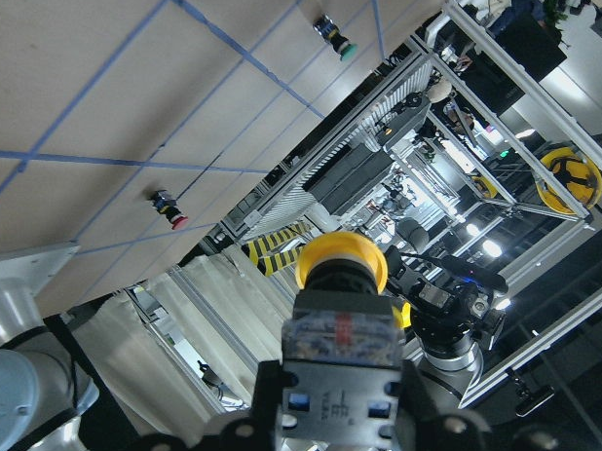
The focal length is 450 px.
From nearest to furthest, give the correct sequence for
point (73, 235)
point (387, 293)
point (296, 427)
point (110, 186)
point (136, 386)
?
point (296, 427) → point (387, 293) → point (110, 186) → point (73, 235) → point (136, 386)

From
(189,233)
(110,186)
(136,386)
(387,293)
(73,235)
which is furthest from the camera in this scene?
(136,386)

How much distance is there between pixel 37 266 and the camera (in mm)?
742

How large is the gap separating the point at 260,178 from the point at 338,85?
40.0 cm

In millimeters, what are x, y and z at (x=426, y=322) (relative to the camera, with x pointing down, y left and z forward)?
(109, -140, 505)

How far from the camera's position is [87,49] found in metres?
0.45

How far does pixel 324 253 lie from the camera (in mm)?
181

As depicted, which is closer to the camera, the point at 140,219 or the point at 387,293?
the point at 387,293

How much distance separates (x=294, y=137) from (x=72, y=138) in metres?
0.85

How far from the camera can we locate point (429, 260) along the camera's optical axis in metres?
0.61

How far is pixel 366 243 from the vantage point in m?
0.19

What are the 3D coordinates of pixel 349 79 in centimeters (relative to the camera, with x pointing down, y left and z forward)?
(-40.6, -13.4, 125.5)

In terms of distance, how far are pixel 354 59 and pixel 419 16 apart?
0.28 meters

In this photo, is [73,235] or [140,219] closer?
[73,235]

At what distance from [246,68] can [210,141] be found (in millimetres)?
197

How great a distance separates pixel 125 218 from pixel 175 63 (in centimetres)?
41.2

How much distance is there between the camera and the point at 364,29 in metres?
1.01

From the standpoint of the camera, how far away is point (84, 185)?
668 millimetres

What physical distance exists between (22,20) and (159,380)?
227.8cm

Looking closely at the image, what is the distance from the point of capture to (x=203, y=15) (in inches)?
21.35

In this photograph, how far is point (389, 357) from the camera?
0.406ft

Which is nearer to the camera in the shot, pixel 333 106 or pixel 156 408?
pixel 333 106

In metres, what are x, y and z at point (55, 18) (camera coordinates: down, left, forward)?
(-0.181, 0.214, 0.391)
